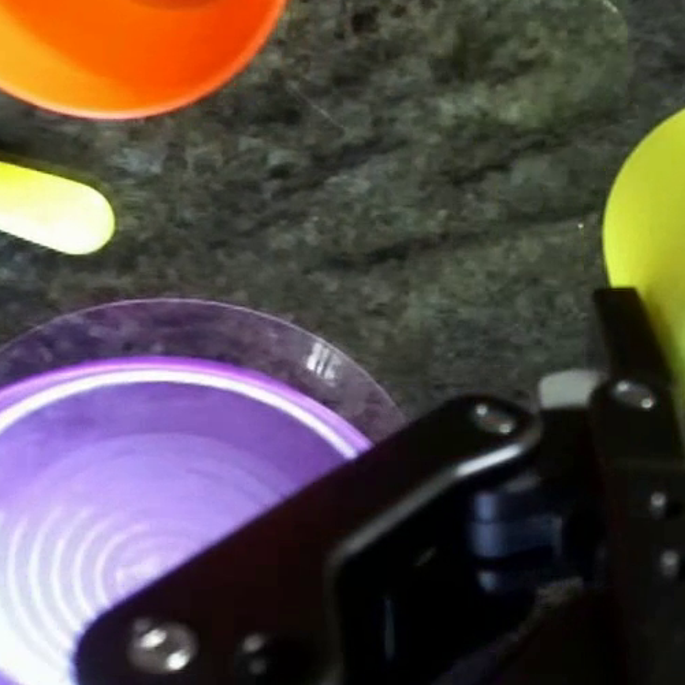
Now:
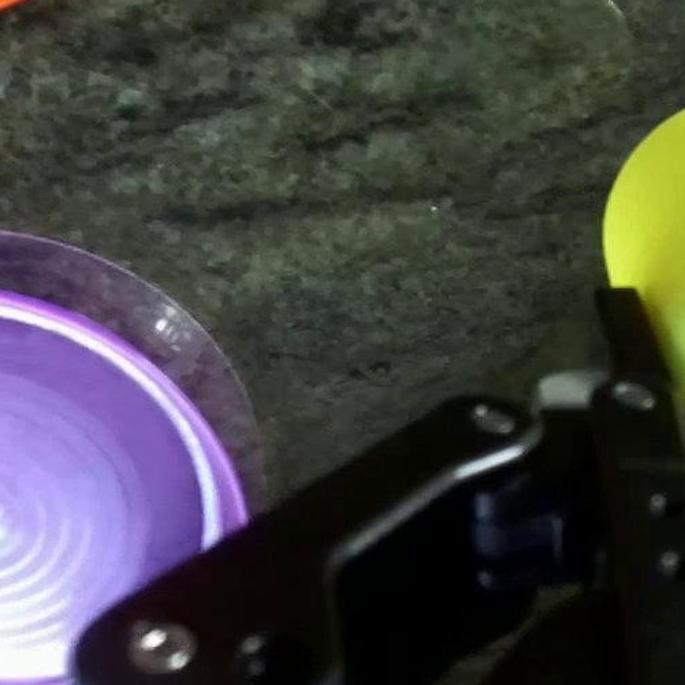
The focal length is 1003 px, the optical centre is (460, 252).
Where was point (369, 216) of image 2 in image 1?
[518, 241]
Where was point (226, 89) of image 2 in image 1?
[370, 137]
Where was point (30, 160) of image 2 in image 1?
[192, 229]
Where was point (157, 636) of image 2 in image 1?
on the gripper
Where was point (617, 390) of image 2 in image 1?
on the gripper
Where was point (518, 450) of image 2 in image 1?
on the gripper
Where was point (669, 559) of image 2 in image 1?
on the gripper
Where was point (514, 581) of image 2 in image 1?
on the gripper
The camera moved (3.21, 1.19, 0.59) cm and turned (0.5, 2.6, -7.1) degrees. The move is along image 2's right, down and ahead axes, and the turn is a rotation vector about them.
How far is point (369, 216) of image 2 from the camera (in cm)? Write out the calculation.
Same point in image 1: (518, 241)
Lens distortion: small
Corrected for the turn = (518, 241) rotated by (-0.5, -2.6, 7.1) degrees = (473, 254)
Shift in x = 473 - 369 = 104 px
Pixels from centre = 473 - 460 = 13 px
Depth = (focal length * move right - pixels from centre * move ahead) / shift = (1003 * 3.21 - 13 * 0.59) / 104 = (3219.63 - 7.67) / 104 = 3211.96 / 104 = 30.9 cm
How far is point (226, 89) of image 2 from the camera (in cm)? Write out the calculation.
Same point in image 1: (370, 137)
Lens distortion: small
Corrected for the turn = (370, 137) rotated by (-0.5, -2.6, 7.1) degrees = (339, 132)
Shift in x = 339 - 226 = 113 px
Pixels from centre = 339 - 460 = -121 px
Depth = (focal length * move right - pixels from centre * move ahead) / shift = (1003 * 3.21 - (-121) * 0.59) / 113 = (3219.63 - (-71.39)) / 113 = 3291.02 / 113 = 29.1 cm
